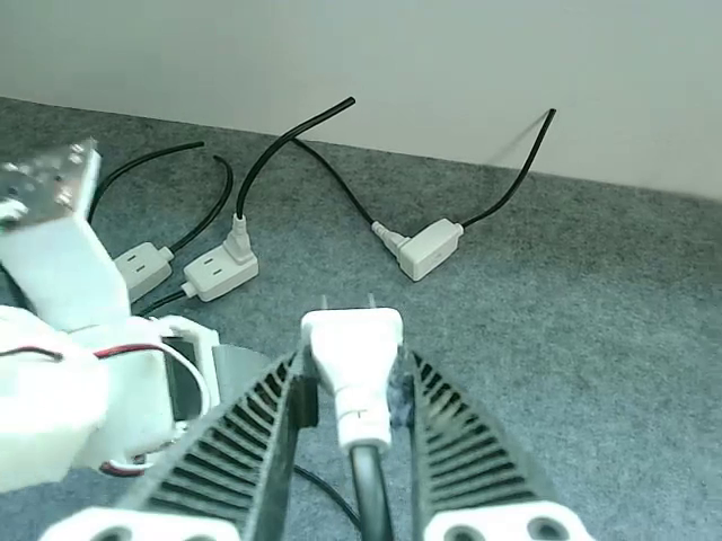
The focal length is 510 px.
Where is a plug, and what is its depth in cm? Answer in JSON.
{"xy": [143, 265], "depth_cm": 37.7}
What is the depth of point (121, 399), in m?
0.175
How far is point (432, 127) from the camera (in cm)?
43.7
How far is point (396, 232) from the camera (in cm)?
42.4
